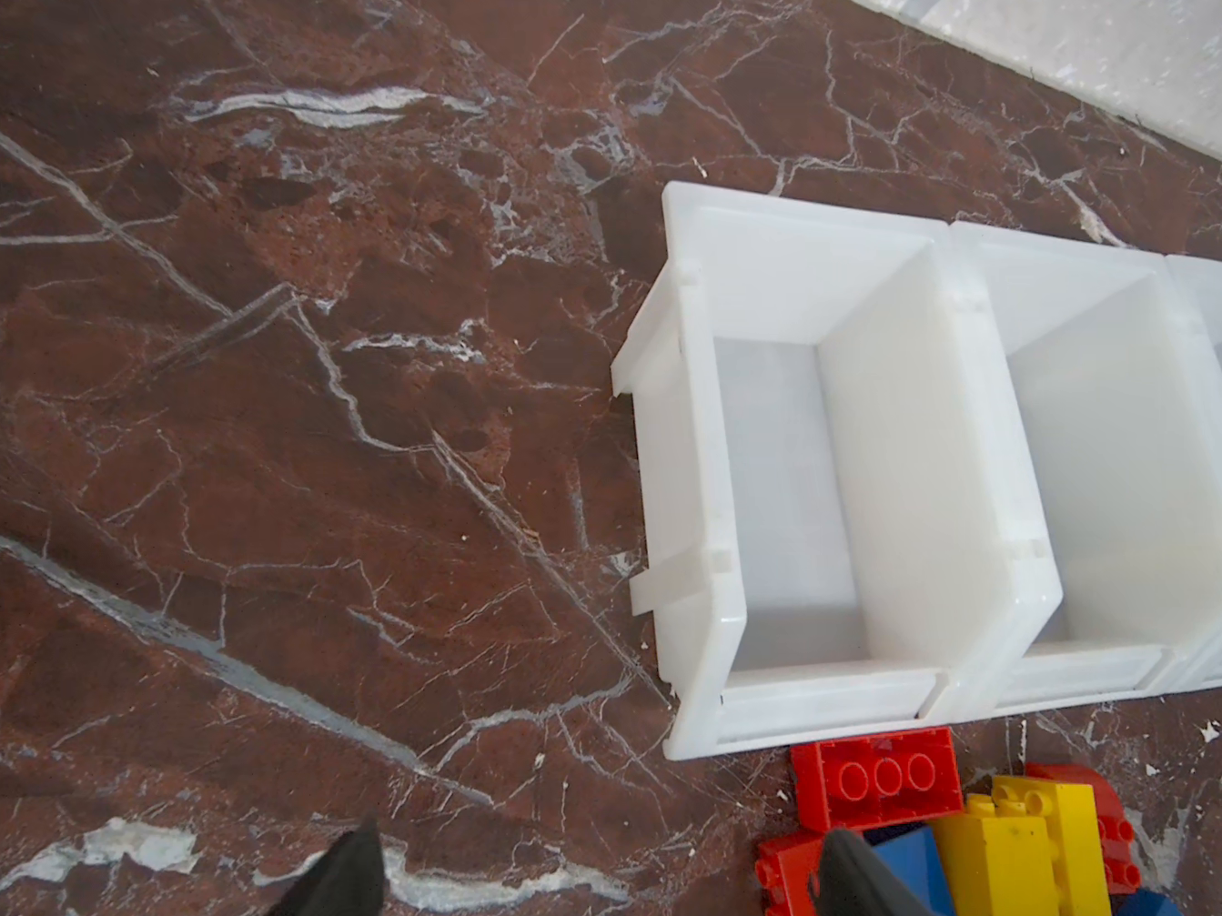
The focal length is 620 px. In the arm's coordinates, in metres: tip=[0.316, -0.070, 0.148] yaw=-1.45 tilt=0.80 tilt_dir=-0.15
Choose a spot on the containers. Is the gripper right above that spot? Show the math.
Containers: pixel (691, 503)
Going straight down, the gripper lands at: (488, 782)
Error right in the image: about 0.053 m
Error up in the image: about 0.082 m
Image right, in the arm's axes = (cos(yaw), sin(yaw)) = (cos(-1.45), sin(-1.45)) = (0.121, -0.993)
Image up, in the arm's axes = (-sin(yaw), cos(yaw)) = (0.993, 0.121)
Move = error right * image right + error up * image up = 0.053 * (0.121, -0.993) + 0.082 * (0.993, 0.121) = (0.088, -0.043) m
New position = tip + move = (0.316, -0.070) + (0.088, -0.043) = (0.404, -0.113) m
Distance to move = sqrt(0.088^2 + (-0.043)^2) = 0.098 m
Lined up (within 0.02 m)? 0.098 >= 0.02, so no
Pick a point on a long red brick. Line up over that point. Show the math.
Long red brick: pixel (876, 777)
Going straight down, the gripper lands at: (488, 782)
Error right in the image: about 0.155 m
Error up in the image: about -0.002 m
Image right, in the arm's axes = (cos(yaw), sin(yaw)) = (cos(-1.45), sin(-1.45)) = (0.121, -0.993)
Image up, in the arm's axes = (-sin(yaw), cos(yaw)) = (0.993, 0.121)
Move = error right * image right + error up * image up = 0.155 * (0.121, -0.993) + (-0.002) * (0.993, 0.121) = (0.017, -0.154) m
New position = tip + move = (0.316, -0.070) + (0.017, -0.154) = (0.333, -0.224) m
Distance to move = sqrt(0.017^2 + (-0.154)^2) = 0.155 m
Lined up before the move (within 0.02 m)? 0.155 >= 0.02, so no
